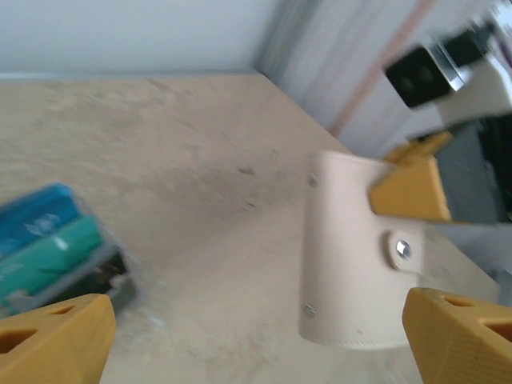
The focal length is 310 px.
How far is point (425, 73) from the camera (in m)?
0.206
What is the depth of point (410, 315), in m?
0.091
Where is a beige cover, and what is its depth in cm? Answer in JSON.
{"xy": [356, 280], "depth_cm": 16.9}
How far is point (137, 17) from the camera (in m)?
0.592
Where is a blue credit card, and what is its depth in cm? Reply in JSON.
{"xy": [33, 216], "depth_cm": 25.7}
